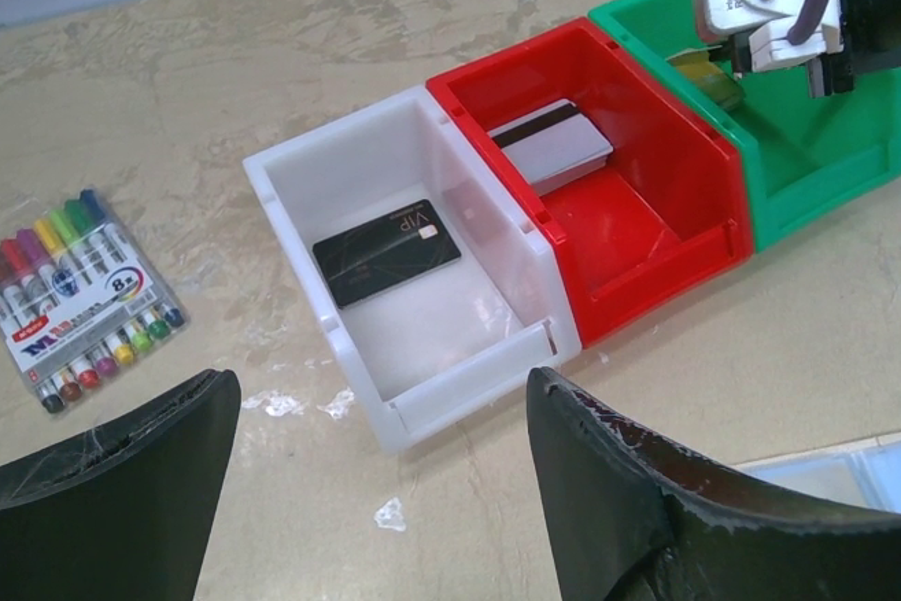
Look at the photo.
To narrow the gap between the black card near column 395, row 247 and the marker pack near column 76, row 297 by nudging only the marker pack near column 76, row 297, which side of the marker pack near column 76, row 297 do you touch, left or right, in the camera's view?
left
Would pushing the marker pack near column 76, row 297 to the left, as seen from the camera, move it toward the black card near column 395, row 247?
no
